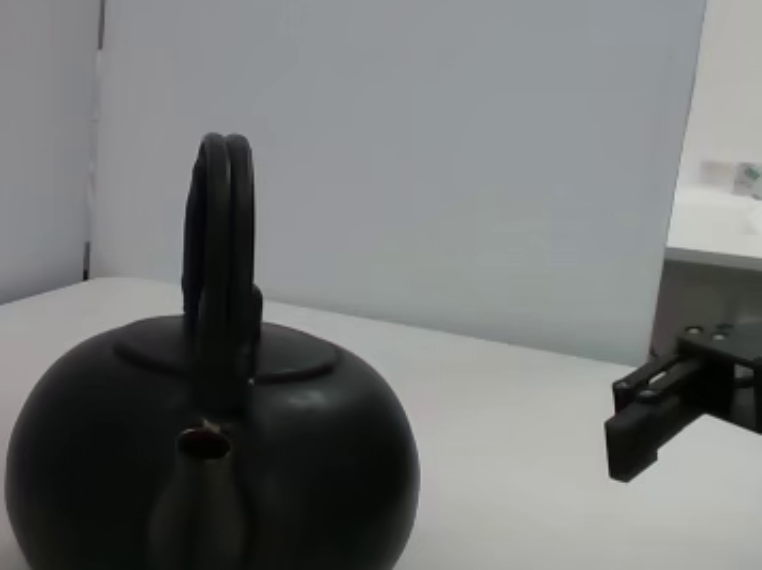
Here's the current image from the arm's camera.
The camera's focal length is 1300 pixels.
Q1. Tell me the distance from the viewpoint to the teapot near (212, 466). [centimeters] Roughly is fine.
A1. 33 centimeters

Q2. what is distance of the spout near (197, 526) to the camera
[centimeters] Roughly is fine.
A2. 36 centimeters

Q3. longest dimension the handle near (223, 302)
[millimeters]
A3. 85 millimeters

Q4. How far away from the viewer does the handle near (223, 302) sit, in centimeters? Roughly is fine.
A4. 37 centimeters

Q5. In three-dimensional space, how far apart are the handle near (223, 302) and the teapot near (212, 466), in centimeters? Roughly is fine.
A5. 6 centimeters

